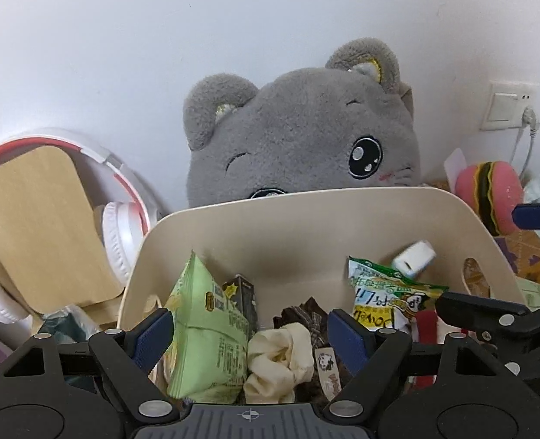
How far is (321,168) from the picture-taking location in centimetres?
27.6

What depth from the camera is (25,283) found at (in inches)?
10.91

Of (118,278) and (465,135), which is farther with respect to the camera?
(465,135)

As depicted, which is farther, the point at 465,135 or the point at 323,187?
the point at 465,135

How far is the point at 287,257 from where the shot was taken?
1.031 ft

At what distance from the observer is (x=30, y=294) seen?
0.933 feet

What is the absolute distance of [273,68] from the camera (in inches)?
10.97

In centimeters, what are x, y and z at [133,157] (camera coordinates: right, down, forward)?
(-12.6, -6.0, 27.9)

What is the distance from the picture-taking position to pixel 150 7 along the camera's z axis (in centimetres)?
22.3

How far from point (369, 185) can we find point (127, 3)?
0.909 feet

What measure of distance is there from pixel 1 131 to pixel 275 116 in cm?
25.3

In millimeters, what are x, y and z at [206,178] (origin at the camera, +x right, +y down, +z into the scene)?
(-53, -34, 264)

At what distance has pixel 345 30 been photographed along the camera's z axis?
0.273m

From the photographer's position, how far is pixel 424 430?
0.163ft

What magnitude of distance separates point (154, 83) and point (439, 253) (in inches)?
12.20

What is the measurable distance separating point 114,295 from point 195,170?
0.171 meters

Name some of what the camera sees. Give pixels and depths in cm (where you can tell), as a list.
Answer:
- green snack bag (205, 335)
- cream scrunchie (281, 358)
- brown plaid cloth (309, 313)
- beige bin (296, 213): 28.5 cm
- dark box (239, 296)
- wall socket (510, 105): 37.8 cm
